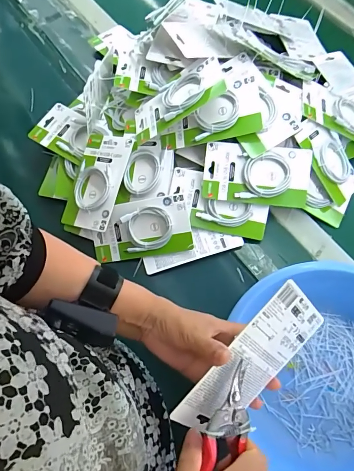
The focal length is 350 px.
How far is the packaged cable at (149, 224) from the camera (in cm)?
61.5
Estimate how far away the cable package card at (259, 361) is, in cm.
36.8
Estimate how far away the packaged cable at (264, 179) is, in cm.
60.9
